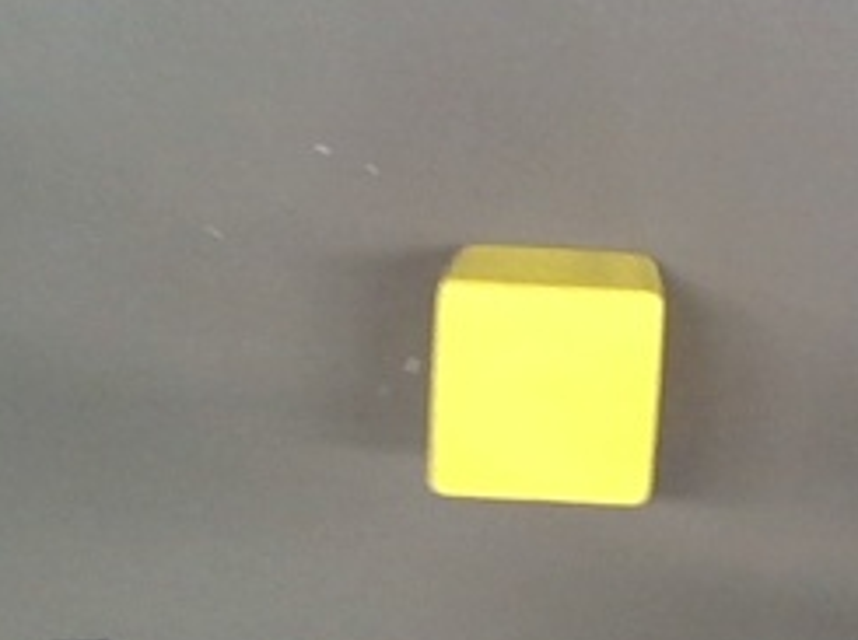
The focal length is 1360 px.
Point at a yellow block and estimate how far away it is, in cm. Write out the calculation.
Location: (548, 330)
Opposite edges: (539, 497), (553, 249)
Apparent span = √((553 − 539)² + (497 − 249)²) = 248 px
Real span ≈ 5.8 cm
Distance = focal length × real span / apparent span = 1360 × 5.8 / 248 = 31.8 cm
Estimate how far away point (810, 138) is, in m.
0.340
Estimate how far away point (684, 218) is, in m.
0.343
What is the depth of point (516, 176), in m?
0.341
